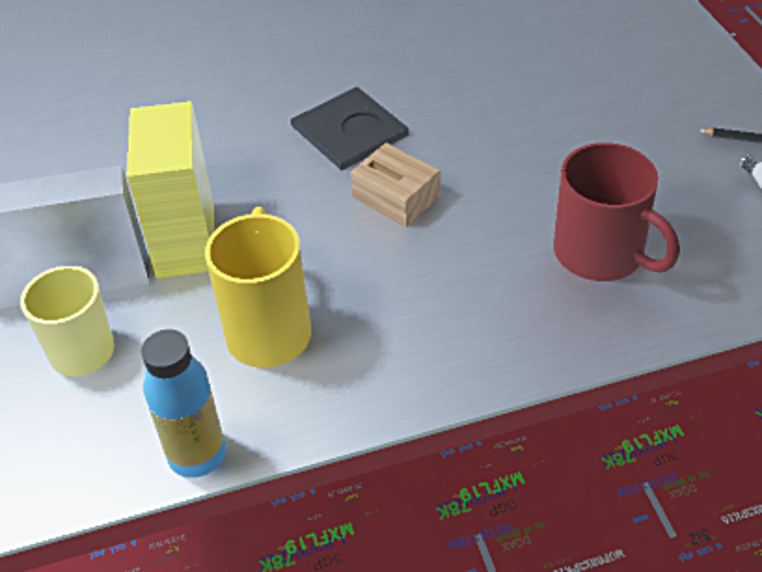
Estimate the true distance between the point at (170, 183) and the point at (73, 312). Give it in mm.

131

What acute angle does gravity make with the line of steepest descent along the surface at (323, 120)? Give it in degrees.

90

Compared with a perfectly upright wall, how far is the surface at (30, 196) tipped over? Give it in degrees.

89

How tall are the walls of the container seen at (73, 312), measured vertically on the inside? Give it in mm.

65

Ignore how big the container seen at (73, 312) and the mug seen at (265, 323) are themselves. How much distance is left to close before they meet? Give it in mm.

84

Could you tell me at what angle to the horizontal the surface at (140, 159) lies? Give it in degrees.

0

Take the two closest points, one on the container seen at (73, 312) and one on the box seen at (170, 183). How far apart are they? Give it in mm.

59

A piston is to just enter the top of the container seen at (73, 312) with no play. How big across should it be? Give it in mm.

51

